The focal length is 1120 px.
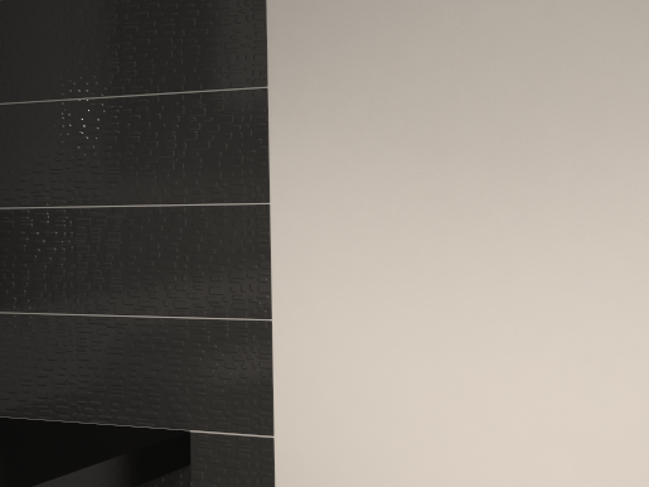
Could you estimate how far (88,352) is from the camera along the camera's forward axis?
2.98 meters

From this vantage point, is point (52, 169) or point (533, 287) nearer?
point (533, 287)

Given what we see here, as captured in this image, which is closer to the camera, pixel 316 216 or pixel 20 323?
pixel 316 216

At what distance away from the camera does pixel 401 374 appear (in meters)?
2.57

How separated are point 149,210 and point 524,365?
3.41 feet

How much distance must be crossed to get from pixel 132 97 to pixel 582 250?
4.00ft

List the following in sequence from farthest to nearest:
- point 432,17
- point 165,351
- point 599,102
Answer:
point 165,351 → point 432,17 → point 599,102

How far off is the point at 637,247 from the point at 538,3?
572mm

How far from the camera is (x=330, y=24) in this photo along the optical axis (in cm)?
262

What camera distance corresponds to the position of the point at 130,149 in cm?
289

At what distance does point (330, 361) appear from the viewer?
2.66 m

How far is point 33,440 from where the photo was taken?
110 inches

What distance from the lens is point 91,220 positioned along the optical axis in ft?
9.69

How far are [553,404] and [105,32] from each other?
1.47 meters

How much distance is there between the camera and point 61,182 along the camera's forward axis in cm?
299

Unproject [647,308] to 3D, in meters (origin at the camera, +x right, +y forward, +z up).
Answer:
(0.68, 2.31, -0.14)

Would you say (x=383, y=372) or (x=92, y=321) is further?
(x=92, y=321)

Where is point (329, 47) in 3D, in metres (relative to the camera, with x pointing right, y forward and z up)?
(0.01, 2.62, 0.46)

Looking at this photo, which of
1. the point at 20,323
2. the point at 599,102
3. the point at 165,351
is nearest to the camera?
the point at 599,102

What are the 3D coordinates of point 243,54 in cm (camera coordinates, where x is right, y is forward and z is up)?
(-20, 272, 46)

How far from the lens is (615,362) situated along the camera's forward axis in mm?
2345

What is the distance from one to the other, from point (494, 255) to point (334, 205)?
1.35ft

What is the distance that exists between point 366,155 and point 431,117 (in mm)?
184
